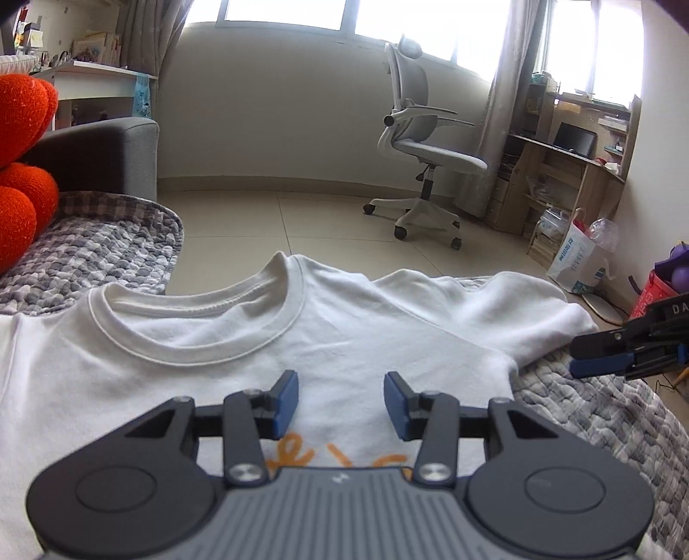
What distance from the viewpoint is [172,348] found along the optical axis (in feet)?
0.53

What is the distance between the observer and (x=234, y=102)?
155.1 centimetres

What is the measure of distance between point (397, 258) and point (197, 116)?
1426 millimetres

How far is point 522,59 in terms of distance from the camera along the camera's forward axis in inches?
57.26

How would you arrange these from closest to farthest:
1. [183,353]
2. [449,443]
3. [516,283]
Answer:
[449,443], [183,353], [516,283]

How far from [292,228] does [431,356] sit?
132.5cm

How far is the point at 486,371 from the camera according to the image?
18.8 centimetres

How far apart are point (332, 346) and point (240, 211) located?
1.53m

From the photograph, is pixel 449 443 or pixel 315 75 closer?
pixel 449 443

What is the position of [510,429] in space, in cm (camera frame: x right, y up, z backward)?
(4.5, -3.3, -7.2)

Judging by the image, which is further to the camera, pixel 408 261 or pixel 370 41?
pixel 370 41

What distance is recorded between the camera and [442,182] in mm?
2149

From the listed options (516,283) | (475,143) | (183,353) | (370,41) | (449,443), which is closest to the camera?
(449,443)

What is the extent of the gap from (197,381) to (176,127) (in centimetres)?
196.3

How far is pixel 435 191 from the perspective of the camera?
2.19 metres

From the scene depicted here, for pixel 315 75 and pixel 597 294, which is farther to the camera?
pixel 315 75

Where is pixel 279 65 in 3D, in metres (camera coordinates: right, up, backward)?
(-0.355, 1.396, -1.491)

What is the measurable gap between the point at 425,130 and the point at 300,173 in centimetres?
81.9

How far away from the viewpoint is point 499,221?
202.4cm

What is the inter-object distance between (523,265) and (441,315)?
1.68 metres

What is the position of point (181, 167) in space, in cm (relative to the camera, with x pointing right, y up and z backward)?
(-96.7, 82.7, -167.3)

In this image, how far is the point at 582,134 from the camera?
1502 mm

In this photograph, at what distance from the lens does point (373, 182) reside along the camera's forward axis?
2059 mm
